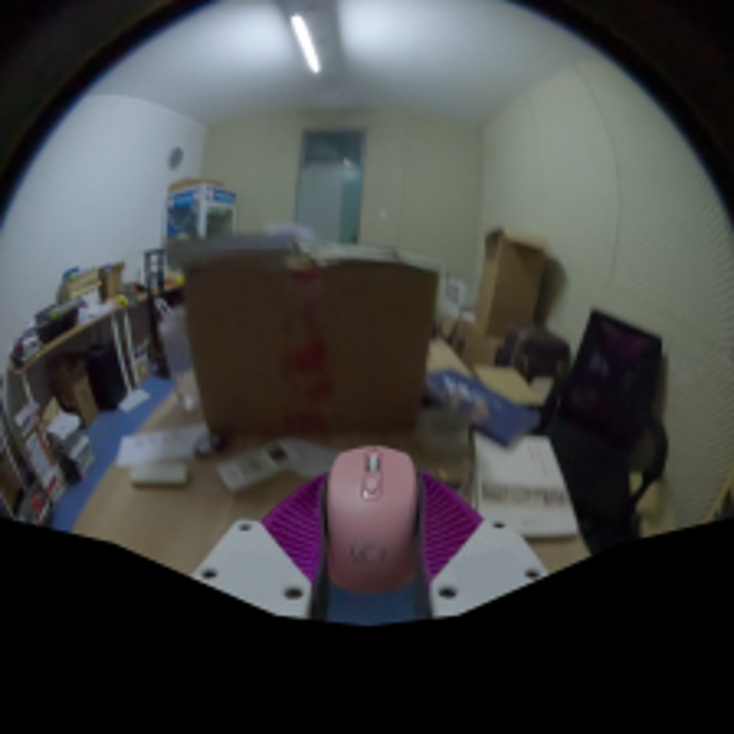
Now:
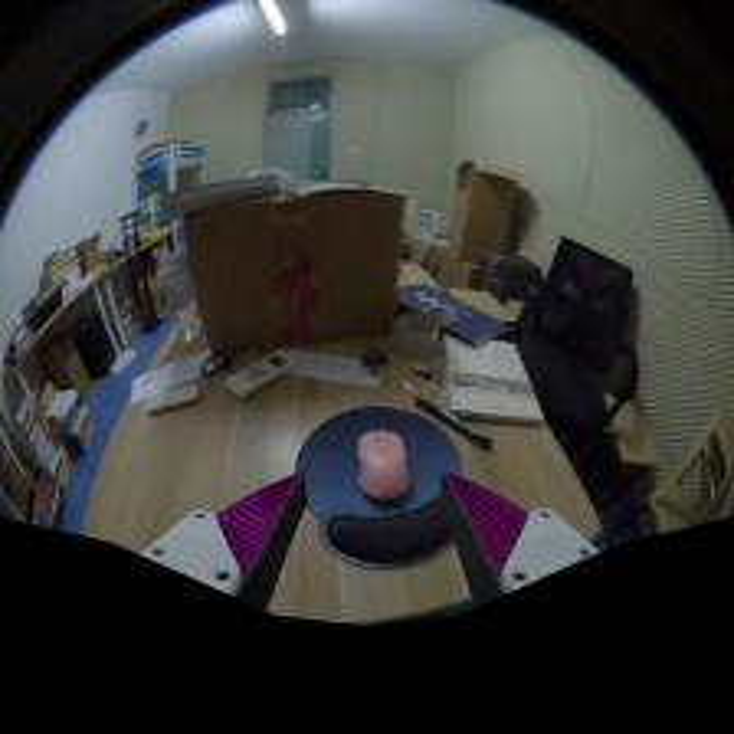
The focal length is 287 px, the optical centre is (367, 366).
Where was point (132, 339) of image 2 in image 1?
[145, 380]
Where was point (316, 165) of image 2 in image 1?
[345, 227]
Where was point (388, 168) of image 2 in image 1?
[416, 235]
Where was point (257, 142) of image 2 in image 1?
[288, 196]
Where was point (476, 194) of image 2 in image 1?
[505, 265]
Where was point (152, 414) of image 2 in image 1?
[135, 485]
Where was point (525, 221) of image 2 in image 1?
[553, 292]
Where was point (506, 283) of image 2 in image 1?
[533, 360]
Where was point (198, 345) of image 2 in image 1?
[196, 416]
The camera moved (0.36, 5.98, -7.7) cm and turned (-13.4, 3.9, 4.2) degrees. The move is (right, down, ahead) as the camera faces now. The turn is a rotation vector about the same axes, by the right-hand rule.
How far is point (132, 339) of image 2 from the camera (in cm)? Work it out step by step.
Same point in image 1: (145, 380)
Lens distortion: too large to triangulate
Estimated depth ≈ 195.8 cm
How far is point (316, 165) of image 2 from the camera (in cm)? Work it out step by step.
Same point in image 1: (345, 227)
Lens distortion: too large to triangulate
Estimated depth ≈ 291.3 cm
